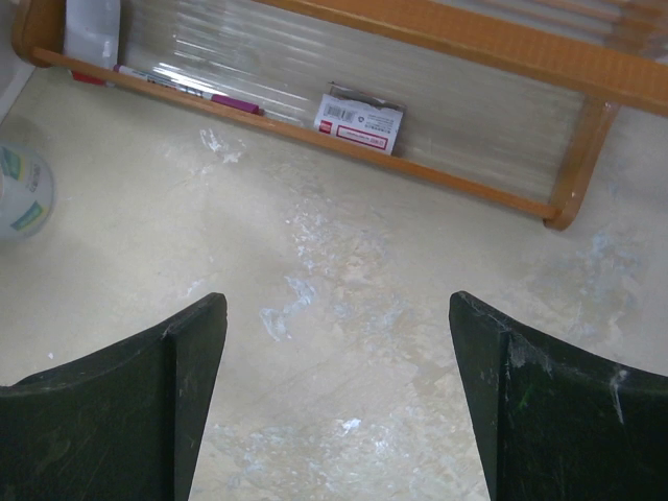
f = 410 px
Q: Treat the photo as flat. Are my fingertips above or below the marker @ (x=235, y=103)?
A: Below.
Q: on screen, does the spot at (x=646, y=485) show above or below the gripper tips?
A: Below.
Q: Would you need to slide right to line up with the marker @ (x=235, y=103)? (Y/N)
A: N.
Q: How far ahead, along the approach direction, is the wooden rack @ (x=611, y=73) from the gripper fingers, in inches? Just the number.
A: 3.9
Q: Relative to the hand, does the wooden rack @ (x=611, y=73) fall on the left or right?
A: right
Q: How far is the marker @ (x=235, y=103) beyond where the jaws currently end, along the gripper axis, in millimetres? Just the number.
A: 245
